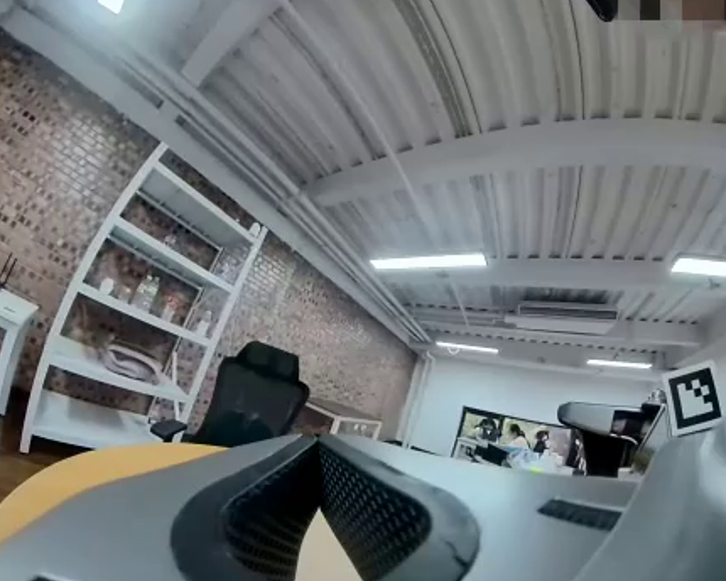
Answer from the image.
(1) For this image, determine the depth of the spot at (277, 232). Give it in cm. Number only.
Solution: 267.7
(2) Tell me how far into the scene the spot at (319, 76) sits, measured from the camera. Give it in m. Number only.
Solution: 1.511
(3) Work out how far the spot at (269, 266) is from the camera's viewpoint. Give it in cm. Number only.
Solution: 261.9
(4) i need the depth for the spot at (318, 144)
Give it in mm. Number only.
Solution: 2132
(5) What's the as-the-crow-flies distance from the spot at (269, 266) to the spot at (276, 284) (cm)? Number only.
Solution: 22.5
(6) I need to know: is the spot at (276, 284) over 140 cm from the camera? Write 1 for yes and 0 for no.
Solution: 1
